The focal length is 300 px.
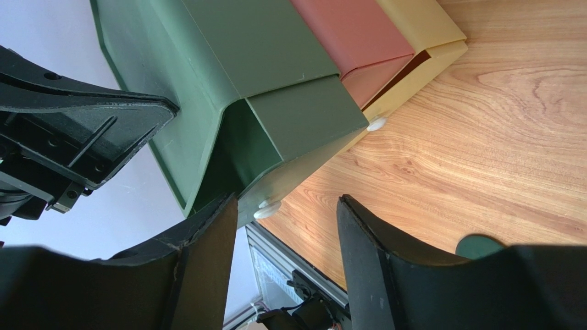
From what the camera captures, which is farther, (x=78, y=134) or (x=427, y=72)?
(x=427, y=72)

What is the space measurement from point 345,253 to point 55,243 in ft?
2.079

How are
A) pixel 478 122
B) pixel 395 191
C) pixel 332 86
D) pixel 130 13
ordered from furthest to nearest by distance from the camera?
pixel 395 191 → pixel 478 122 → pixel 130 13 → pixel 332 86

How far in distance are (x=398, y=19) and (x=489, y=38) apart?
86 millimetres

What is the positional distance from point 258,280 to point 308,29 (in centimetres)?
83.2

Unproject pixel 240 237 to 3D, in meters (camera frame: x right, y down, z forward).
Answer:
(-0.134, 0.202, 0.818)

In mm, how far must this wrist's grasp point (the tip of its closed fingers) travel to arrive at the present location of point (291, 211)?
428

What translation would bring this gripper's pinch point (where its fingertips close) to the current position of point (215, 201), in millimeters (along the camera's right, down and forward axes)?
(-31, -1, -23)

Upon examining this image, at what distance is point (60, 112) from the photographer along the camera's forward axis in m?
0.176

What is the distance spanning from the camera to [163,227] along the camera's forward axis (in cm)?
65.1

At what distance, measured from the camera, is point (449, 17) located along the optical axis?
23.2 centimetres

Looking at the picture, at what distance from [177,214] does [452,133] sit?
1.898ft

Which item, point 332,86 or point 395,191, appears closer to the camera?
point 332,86

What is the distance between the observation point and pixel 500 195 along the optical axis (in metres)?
0.258

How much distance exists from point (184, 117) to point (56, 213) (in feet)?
1.714

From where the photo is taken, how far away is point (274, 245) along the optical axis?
68.6 cm

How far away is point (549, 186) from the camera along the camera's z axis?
22.6cm

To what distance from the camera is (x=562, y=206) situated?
224 mm

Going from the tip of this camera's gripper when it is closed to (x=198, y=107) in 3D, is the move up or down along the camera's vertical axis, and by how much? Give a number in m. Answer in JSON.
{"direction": "up", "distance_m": 0.045}

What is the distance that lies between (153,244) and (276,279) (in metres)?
0.716

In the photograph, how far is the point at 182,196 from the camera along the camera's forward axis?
256mm

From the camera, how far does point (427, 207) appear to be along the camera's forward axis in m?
0.322

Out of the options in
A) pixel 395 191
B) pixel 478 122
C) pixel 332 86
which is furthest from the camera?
pixel 395 191

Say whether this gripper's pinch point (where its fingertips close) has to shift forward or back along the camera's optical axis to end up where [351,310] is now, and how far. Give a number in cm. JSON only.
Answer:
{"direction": "back", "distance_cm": 3.8}

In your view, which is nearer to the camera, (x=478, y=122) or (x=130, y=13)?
(x=130, y=13)

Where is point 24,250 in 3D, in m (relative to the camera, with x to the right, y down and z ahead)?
(-0.031, 0.010, 0.034)

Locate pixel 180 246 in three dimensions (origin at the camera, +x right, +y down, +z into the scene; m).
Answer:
(-0.029, 0.022, 0.079)
